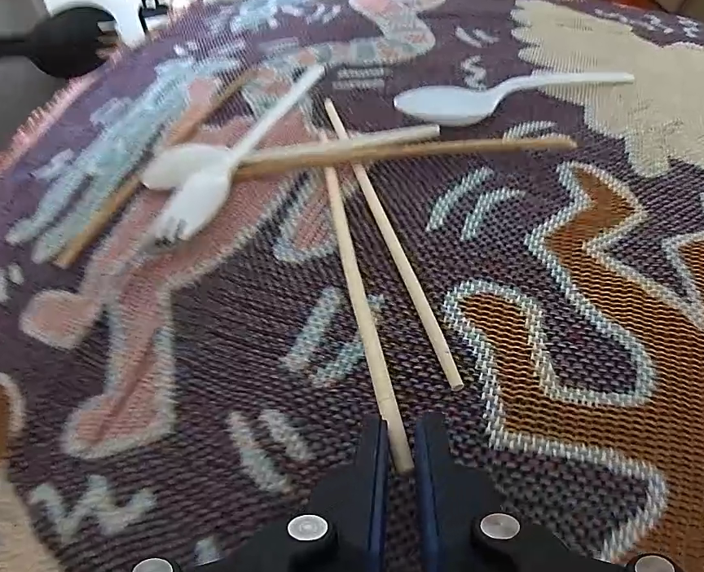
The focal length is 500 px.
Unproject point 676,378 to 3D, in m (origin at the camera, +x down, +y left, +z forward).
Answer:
(0.029, -0.102, 0.133)

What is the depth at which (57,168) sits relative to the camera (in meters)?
0.305

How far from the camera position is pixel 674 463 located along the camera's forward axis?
0.381 feet

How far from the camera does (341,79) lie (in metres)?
0.299

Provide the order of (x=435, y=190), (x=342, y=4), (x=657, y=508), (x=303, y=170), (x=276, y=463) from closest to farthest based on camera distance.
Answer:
(x=657, y=508)
(x=276, y=463)
(x=435, y=190)
(x=303, y=170)
(x=342, y=4)

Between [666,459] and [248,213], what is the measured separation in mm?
191

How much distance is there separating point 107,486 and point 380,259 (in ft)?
0.421

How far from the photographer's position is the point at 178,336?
18.3 centimetres

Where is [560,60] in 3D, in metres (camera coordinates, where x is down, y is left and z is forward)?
(-0.147, -0.131, 0.281)

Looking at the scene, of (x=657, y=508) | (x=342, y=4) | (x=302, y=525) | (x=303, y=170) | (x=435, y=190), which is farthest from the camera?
(x=342, y=4)

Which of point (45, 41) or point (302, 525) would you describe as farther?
point (45, 41)

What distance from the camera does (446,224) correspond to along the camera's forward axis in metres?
0.195

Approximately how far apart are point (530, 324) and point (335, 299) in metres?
0.069

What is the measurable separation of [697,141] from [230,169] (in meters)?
0.236

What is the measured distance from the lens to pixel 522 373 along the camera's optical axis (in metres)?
0.147

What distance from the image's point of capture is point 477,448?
0.441ft

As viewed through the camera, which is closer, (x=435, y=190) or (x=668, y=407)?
(x=668, y=407)

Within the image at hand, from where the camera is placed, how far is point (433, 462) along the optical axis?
98 millimetres

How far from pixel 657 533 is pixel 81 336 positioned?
22.1 centimetres

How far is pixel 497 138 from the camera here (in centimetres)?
22.9

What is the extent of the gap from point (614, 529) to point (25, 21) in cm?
292.9

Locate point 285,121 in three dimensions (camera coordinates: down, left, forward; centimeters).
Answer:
(-9.3, 3.8, 27.1)

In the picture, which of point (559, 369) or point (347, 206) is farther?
point (347, 206)
